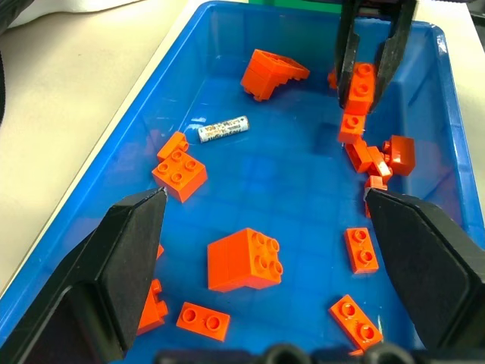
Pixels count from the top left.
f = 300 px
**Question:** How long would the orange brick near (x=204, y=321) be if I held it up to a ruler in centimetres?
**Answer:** 2.9

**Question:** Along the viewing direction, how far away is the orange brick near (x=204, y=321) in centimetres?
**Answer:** 17.6

